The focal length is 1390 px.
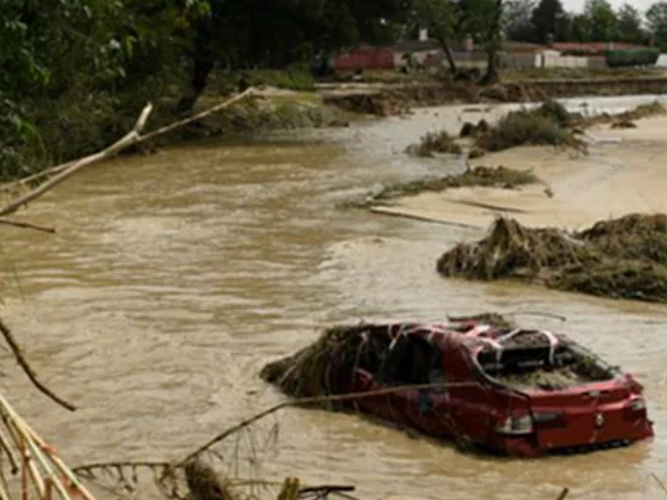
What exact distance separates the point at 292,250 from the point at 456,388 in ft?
46.4

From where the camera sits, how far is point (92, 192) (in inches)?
1398

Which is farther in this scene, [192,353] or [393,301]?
[393,301]

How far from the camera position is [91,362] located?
56.5 ft

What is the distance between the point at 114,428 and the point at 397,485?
11.3ft

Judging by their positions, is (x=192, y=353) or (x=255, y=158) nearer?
(x=192, y=353)

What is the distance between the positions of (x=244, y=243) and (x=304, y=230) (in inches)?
82.9

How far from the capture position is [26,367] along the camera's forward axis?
5848 mm

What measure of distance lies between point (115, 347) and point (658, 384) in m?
6.90

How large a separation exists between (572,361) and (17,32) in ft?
20.2

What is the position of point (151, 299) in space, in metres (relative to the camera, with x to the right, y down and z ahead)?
(-2.81, 0.77, 21.52)

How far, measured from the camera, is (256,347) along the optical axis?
18.1 metres

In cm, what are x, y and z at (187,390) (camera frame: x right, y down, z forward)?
(-165, 159, 1584)

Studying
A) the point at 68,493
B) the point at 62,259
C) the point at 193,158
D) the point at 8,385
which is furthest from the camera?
the point at 193,158

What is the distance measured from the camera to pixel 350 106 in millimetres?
65793

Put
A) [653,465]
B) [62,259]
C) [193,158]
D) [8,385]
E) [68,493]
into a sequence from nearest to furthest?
[68,493] → [653,465] → [8,385] → [62,259] → [193,158]

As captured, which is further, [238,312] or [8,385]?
[238,312]

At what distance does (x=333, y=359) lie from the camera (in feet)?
47.5

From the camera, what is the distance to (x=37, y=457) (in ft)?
16.2

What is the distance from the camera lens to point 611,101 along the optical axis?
3074 inches

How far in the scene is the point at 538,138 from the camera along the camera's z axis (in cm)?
4378

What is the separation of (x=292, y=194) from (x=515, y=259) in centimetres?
1276

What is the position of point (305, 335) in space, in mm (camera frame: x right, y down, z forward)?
(-373, 1156, 18915)
